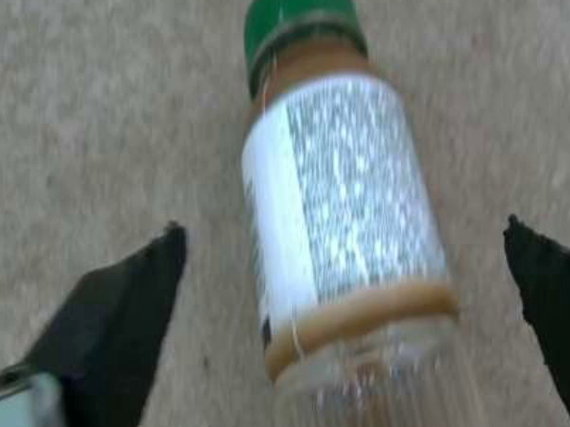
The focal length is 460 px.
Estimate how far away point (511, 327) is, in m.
0.14
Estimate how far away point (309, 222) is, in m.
0.12
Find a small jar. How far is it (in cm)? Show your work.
Location: (333, 174)
Edges: (255, 276), (442, 249)
Apparent size = √((442 − 255)² + (276 − 249)²) = 189 px
True size ≈ 5.1 cm
Distance = focal length × true size / apparent size = 460 × 5.1 / 189 = 12.4 cm
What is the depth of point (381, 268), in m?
0.11
